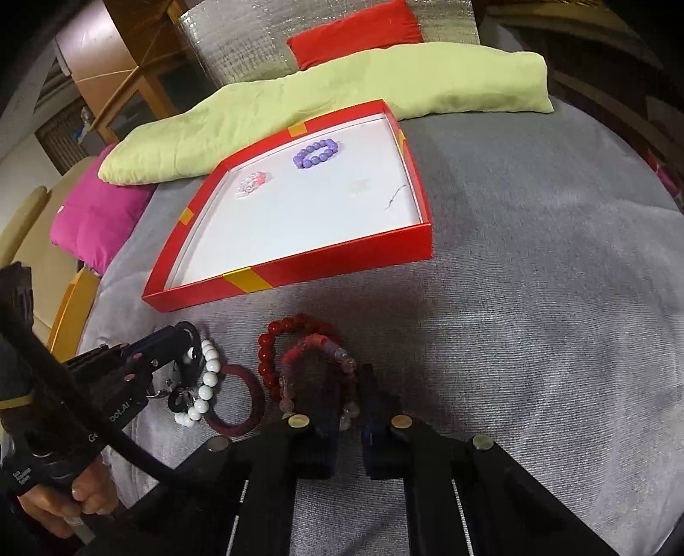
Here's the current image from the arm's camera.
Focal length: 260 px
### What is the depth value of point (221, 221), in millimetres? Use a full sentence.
In this image, the depth of point (221, 221) is roughly 269 mm.

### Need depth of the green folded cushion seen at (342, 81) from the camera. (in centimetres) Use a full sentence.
From where the picture was taken, the green folded cushion seen at (342, 81) is about 29.8 cm away.

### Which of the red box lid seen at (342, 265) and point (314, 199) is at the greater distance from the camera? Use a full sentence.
In terms of distance to the camera, between the red box lid seen at (342, 265) and point (314, 199) the larger belongs to point (314, 199).

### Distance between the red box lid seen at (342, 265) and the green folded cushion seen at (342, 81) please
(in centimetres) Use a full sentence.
The real-world distance between the red box lid seen at (342, 265) and the green folded cushion seen at (342, 81) is approximately 34.2 cm.

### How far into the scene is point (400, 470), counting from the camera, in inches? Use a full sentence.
Point (400, 470) lies at roughly 2.7 in from the camera.

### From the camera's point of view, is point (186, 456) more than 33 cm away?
No.

